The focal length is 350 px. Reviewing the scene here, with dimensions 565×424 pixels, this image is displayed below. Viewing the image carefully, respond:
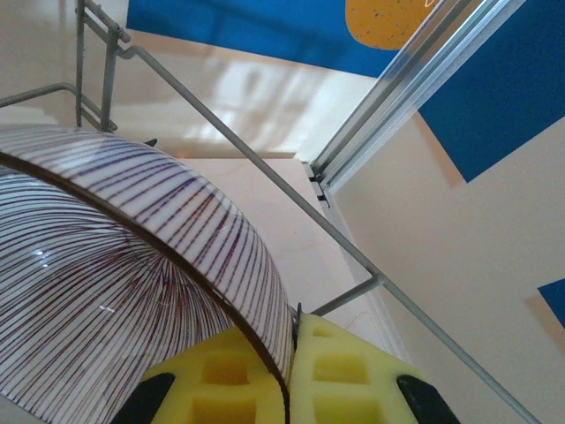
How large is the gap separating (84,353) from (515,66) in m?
0.367

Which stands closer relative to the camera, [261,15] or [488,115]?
[261,15]

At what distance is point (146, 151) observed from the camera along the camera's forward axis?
0.231 feet

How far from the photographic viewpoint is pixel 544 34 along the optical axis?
0.278 metres

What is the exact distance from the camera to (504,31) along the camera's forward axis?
0.301m

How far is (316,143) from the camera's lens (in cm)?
44.7

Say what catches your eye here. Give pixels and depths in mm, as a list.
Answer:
- striped bowl (107, 292): 126 mm

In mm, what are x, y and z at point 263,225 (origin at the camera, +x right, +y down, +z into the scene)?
(-18, 14, 360)

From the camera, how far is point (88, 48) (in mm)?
239

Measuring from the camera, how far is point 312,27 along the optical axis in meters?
0.290

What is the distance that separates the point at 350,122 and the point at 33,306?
0.374m

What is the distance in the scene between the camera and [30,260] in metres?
0.111

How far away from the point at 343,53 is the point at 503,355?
1.049 feet

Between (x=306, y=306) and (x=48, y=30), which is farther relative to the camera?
(x=306, y=306)

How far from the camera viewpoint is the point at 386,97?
37.6 centimetres

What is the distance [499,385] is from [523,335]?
54 millimetres

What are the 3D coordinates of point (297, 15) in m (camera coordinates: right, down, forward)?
(0.014, -0.156, 0.274)

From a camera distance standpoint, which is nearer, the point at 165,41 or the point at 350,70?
the point at 165,41
